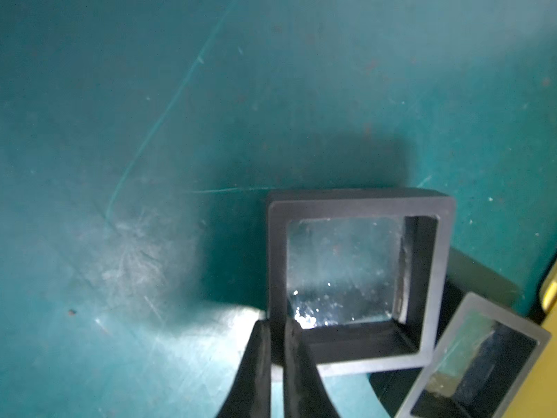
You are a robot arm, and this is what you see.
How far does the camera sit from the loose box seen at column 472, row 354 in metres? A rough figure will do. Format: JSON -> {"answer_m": 0.13}
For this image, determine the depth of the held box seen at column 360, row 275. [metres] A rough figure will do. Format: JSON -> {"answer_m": 0.10}
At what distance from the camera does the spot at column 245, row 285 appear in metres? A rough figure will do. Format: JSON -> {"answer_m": 0.10}
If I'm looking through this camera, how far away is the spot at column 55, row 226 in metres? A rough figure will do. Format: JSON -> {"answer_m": 0.08}
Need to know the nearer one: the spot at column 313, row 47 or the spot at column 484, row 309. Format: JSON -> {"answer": "spot at column 313, row 47"}
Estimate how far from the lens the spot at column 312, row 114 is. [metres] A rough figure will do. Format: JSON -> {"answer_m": 0.09}
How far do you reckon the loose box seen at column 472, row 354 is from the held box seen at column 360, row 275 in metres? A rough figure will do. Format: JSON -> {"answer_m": 0.09}
